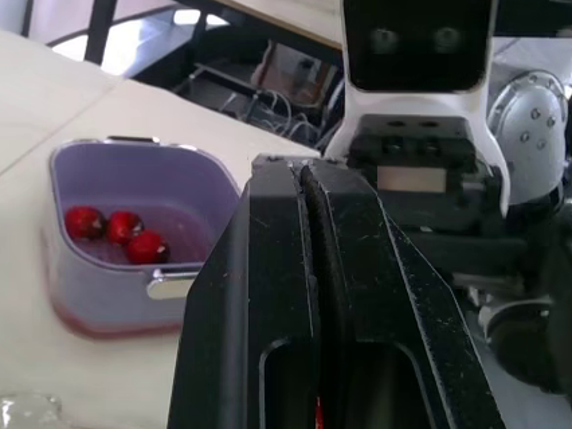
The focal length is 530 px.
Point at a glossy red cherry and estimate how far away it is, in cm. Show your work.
Position in the image: (148, 249)
Edge pixels: (126, 247), (168, 247)
Size in pixels = 168 - 126 = 42 px
True size: about 3.1 cm
Distance from the camera = focal length * true size / size in pixels = 530 * 3.1 / 42 = 39.1 cm
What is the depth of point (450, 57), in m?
0.153
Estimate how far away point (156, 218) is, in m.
0.459
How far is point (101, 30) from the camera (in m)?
1.310
